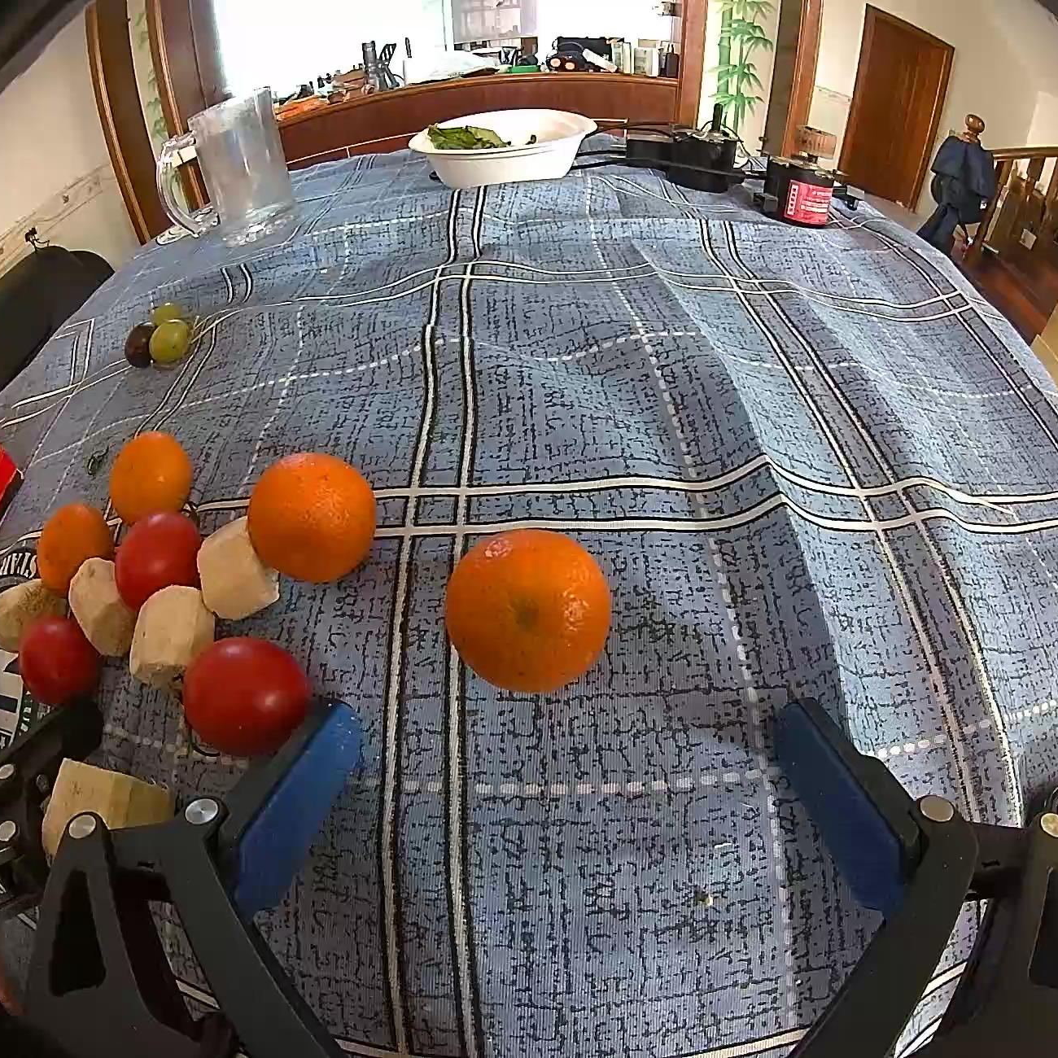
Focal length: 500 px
Q: camera to the orange at (526, 604) distance pls
Measure in centimeters. Return JSON.
A: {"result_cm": 9.7}
Q: With the gripper opened to 2 cm, will the orange at (526, 604) fit between the fingers? Return JSON.
A: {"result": false}
Q: Where along the depth axis is the white bowl, counting from the camera (centimeters)? Return JSON.
A: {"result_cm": 28.7}
